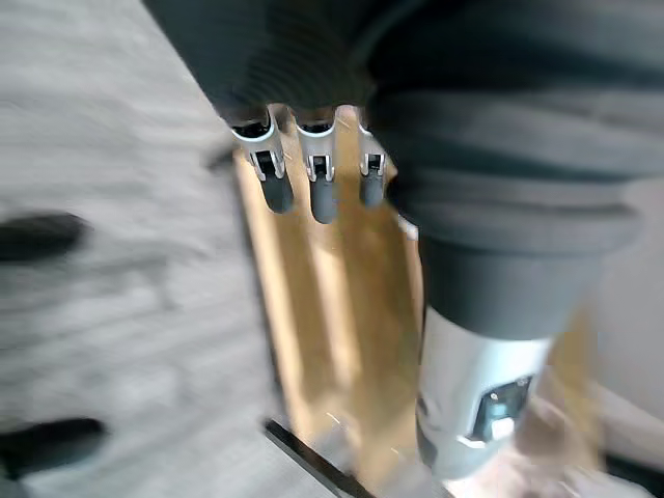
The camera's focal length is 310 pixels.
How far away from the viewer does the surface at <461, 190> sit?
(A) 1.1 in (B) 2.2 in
B
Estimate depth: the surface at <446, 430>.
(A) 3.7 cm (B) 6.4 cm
B
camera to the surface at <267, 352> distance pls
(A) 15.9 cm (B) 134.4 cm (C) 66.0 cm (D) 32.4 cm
C
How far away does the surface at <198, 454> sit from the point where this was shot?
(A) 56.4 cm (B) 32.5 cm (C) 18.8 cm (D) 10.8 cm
A
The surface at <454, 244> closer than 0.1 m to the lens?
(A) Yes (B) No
A
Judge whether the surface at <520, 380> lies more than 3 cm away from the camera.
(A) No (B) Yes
B
